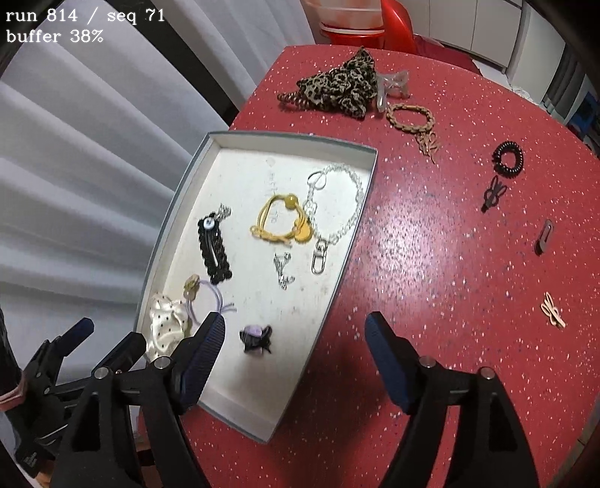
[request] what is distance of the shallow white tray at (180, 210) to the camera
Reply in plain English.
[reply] Roughly 0.259 m.
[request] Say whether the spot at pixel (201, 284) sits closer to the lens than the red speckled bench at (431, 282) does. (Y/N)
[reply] N
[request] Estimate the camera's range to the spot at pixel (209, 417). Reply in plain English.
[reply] Around 0.219 m.
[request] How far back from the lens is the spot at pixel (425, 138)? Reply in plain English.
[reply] About 0.204 m.
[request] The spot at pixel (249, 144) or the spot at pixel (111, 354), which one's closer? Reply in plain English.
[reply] Going with the spot at pixel (111, 354).
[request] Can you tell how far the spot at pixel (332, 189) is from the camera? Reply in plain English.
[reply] The depth is 0.222 m.
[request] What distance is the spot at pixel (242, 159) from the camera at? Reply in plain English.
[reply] 0.263 m or so.
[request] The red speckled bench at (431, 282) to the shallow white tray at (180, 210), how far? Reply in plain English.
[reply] Straight line: 0.287 m.
